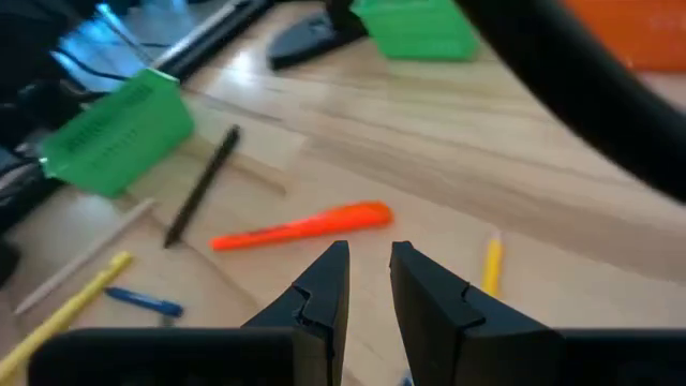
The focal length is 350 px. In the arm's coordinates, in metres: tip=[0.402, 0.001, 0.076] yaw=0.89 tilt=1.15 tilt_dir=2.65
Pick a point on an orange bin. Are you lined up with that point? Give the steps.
Orange bin: at (639, 26)
Going straight down, the gripper lands at: (432, 346)
Offset right in the picture ≈ 0.157 m
Offset up in the picture ≈ 0.150 m
Picture right, in the arm's axes = (cos(yaw), sin(yaw)) = (cos(0.89), sin(0.89)) = (0.629, 0.777)
Picture up, in the arm's axes = (-sin(yaw), cos(yaw)) = (-0.777, 0.629)
Move = offset right × picture right + offset up × picture up = 0.157 × (0.629, 0.777) + 0.150 × (-0.777, 0.629) = (-0.018, 0.216) m
Target = tip + move = (0.402, 0.001) + (-0.018, 0.216) = (0.384, 0.217) m
Distance to move = √((-0.018)² + 0.216²) = 0.217 m
Lined up (within 0.02 m)? 0.217 ≥ 0.02, so no
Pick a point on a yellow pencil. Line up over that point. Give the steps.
Yellow pencil: at (494, 250)
Going straight down, the gripper lands at: (432, 346)
Offset right in the picture ≈ 0.041 m
Offset up in the picture ≈ 0.043 m
Picture right, in the arm's axes = (cos(yaw), sin(yaw)) = (cos(0.89), sin(0.89)) = (0.629, 0.777)
Picture up, in the arm's axes = (-sin(yaw), cos(yaw)) = (-0.777, 0.629)
Move = offset right × picture right + offset up × picture up = 0.041 × (0.629, 0.777) + 0.043 × (-0.777, 0.629) = (-0.008, 0.059) m
Target = tip + move = (0.402, 0.001) + (-0.008, 0.059) = (0.394, 0.060) m
Distance to move = √((-0.008)² + 0.059²) = 0.060 m
Lined up to begin with (within 0.02 m)? 0.060 ≥ 0.02, so no
